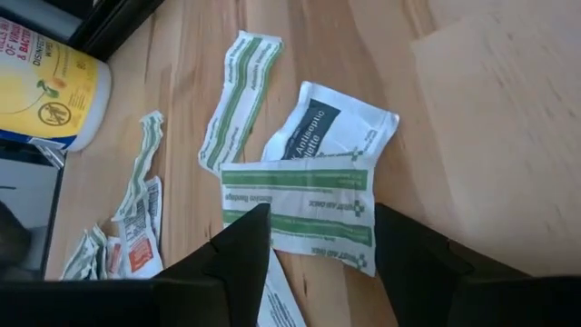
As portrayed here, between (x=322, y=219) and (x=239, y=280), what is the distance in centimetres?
5.9

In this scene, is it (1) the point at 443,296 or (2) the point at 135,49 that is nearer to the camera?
(1) the point at 443,296

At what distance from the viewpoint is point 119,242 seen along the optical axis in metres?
0.225

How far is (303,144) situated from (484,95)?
0.235 feet

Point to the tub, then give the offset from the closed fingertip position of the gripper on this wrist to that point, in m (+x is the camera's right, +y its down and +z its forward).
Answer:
(41, 83), offset (-0.239, -0.091, 0.152)

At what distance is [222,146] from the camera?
0.173m

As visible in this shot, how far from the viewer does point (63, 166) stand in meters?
0.358

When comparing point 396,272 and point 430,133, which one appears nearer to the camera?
point 396,272

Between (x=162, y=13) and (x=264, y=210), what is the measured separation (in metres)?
0.255

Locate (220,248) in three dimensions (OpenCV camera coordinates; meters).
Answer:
(-0.018, 0.020, 0.070)

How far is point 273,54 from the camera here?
160 mm

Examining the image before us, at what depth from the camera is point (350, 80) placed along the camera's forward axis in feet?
0.423

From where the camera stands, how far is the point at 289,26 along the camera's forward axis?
0.160m

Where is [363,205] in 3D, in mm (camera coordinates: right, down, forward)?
(26, 16, 111)

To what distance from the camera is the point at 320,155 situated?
128 millimetres

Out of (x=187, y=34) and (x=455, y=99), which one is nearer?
(x=455, y=99)

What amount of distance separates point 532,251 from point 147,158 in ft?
0.757

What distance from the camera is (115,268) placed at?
0.219m

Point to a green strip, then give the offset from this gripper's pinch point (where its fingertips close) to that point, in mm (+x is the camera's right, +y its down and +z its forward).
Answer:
(300,204), offset (-8, 0, 20)
